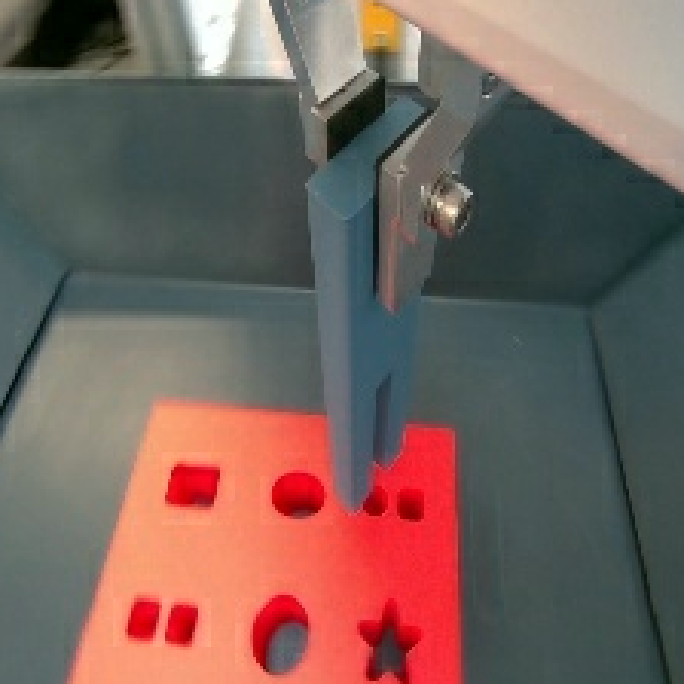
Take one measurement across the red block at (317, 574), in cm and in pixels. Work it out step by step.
True span ≈ 23.0 cm
Edges: (102, 574), (456, 574)
Span in pixels = 456 - 102 = 354 px
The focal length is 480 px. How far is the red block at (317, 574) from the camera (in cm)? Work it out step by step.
Depth = focal length * true span / span in pixels = 480 * 23.0 / 354 = 31.2 cm
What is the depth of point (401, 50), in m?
0.42
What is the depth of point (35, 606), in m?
0.35
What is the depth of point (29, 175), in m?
0.44
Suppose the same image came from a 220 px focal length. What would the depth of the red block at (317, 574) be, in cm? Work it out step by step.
Depth = focal length * true span / span in pixels = 220 * 23.0 / 354 = 14.3 cm
